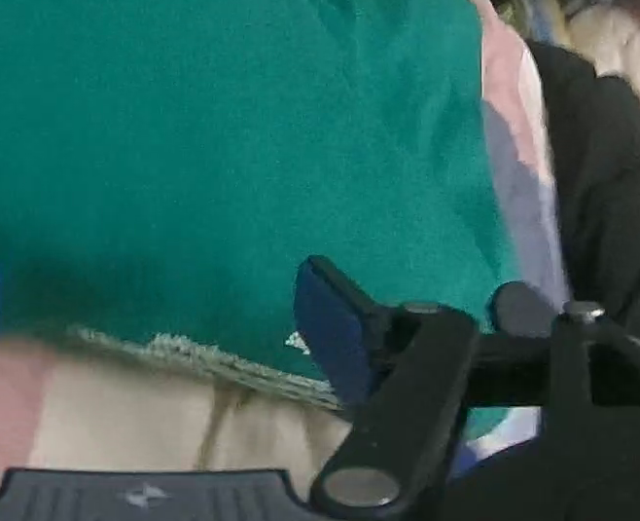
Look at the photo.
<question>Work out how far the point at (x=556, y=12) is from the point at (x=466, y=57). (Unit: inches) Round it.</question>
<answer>Roughly 61 in in a straight line.</answer>
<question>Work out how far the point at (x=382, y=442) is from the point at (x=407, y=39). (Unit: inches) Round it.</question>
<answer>Roughly 15 in in a straight line.</answer>
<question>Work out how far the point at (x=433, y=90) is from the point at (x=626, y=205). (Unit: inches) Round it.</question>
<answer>Roughly 19 in in a straight line.</answer>
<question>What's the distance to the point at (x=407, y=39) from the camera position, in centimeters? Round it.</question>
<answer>Somewhere near 43 cm.</answer>
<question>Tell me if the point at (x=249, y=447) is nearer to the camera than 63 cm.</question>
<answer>Yes</answer>
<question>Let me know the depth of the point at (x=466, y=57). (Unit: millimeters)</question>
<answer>Depth: 494 mm.</answer>
